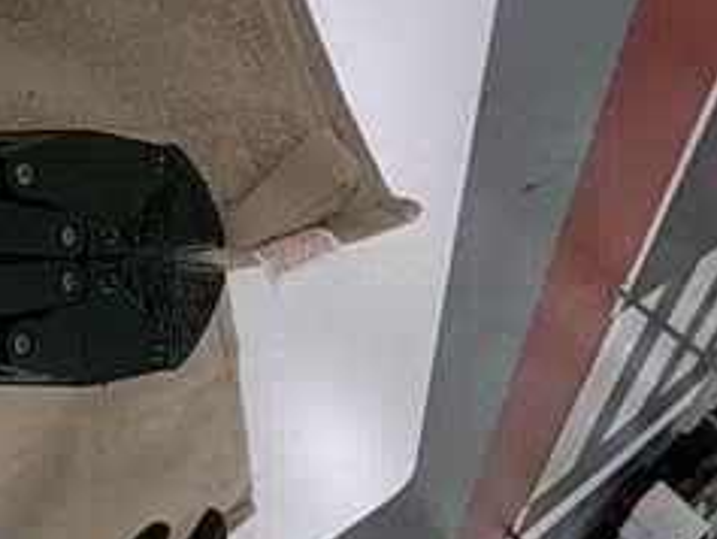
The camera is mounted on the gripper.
Is the point at column 509, row 131 or is the point at column 419, row 516 the farther one from the camera? Reply in plain English.
The point at column 419, row 516 is more distant.
Quick one: depth of the point at column 606, row 519? Reply in plain English.
Roughly 8.07 meters.
Which one is more distant from the lens: the point at column 664, row 446 or the point at column 597, row 392? Reply in plain English.
Farther: the point at column 664, row 446
How far does the camera sit from the point at column 555, row 419? Reply in plain English.
Its depth is about 4.35 meters.
How far do you reckon the point at column 509, row 131 is from the point at column 555, row 419? Reply in plain English.
approx 2.90 meters
Quick check: how far is the point at column 664, row 446 from the point at column 691, row 458? Reply in plain English.
The distance is about 0.69 meters.
Tell me the distance from the viewpoint to the point at column 691, row 458. Reply in plain English.
8.43 meters, roughly.
How far off is the point at column 597, row 392 from the point at column 419, row 516? Reply in plain English.
It's about 1.71 meters.
